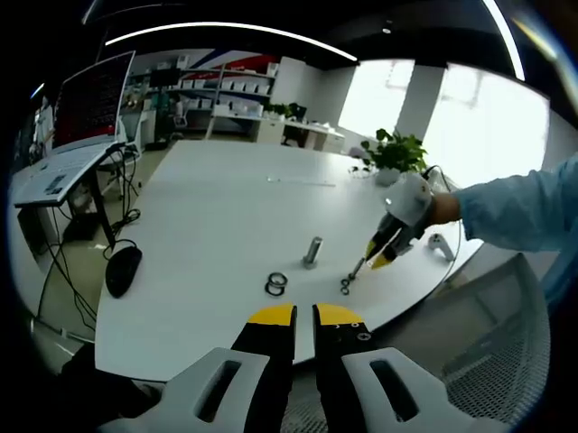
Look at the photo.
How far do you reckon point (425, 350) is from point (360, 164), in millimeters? Around 1309 millimeters.
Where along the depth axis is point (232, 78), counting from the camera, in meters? Roughly 3.998 meters.
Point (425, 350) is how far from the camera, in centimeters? I'd say 26.1 centimeters.
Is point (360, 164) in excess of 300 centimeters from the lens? nope
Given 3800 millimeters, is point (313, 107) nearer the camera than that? nope
